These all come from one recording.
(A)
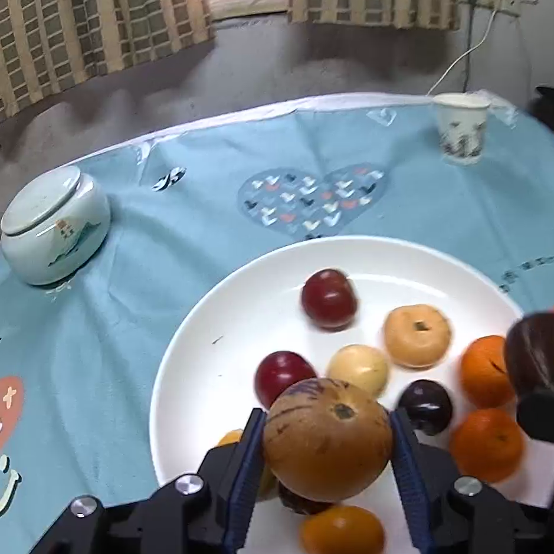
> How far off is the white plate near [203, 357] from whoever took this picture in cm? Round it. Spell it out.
Twenty-four centimetres
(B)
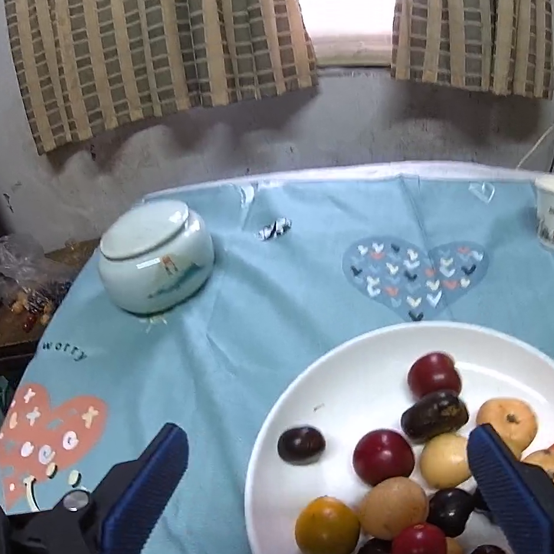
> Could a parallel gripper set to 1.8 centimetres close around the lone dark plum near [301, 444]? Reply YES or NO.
NO
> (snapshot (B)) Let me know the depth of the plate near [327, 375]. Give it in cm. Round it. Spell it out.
Twenty-seven centimetres
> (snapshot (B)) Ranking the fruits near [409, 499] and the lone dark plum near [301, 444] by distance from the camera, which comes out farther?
The lone dark plum
